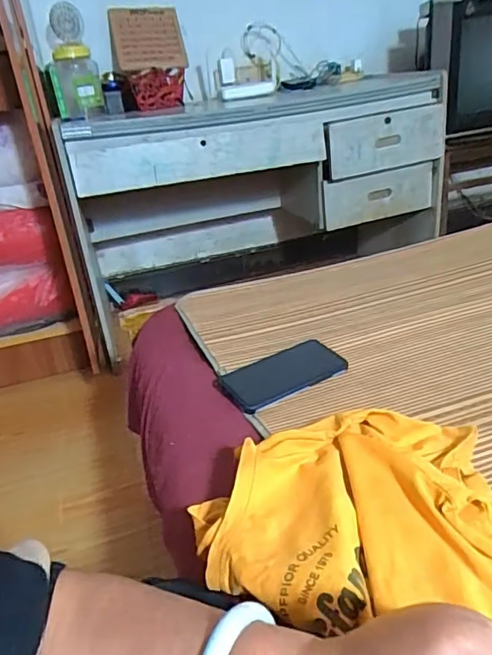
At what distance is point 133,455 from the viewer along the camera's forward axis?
1277 mm

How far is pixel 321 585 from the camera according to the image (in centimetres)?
35.0

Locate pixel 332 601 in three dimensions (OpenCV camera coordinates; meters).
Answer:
(0.057, 0.180, 0.340)

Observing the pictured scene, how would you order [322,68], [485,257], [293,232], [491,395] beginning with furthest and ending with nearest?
[293,232], [322,68], [485,257], [491,395]

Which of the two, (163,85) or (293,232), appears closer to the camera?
(163,85)

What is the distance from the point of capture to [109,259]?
2.08 m

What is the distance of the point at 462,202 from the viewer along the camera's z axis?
2.27m

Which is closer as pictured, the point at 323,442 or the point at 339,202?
the point at 323,442

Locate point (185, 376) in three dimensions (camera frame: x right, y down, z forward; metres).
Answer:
(-0.085, 0.068, 0.724)

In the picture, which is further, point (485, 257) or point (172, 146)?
point (172, 146)

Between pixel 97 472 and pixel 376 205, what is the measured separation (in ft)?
3.71

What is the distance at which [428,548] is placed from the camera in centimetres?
38.6

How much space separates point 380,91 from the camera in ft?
4.88

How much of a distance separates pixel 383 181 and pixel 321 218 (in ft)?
0.76

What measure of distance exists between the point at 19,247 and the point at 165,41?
2.697ft

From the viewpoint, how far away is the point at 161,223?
6.231 ft

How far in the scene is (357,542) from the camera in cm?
39.8

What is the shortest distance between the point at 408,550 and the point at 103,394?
1247mm

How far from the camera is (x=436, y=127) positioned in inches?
60.73

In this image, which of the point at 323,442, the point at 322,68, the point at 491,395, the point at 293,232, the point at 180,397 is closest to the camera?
the point at 323,442

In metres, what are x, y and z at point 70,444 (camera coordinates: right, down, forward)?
(-0.452, 0.302, 1.338)

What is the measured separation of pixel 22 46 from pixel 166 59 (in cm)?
50.2

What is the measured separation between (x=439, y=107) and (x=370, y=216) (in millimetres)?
361
